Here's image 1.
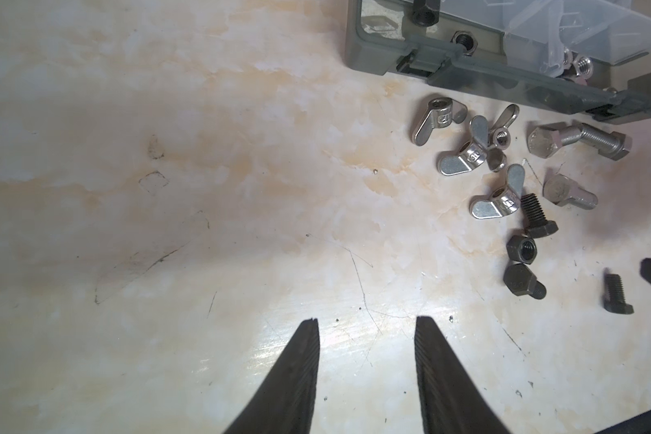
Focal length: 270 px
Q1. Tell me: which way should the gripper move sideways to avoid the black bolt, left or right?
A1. left

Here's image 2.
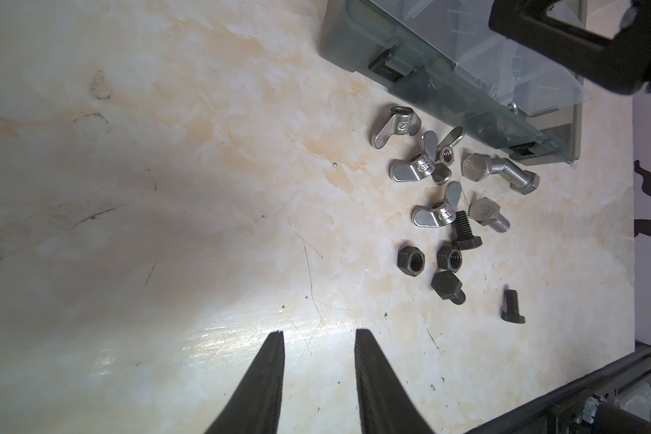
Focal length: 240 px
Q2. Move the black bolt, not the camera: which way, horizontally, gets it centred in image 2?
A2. left

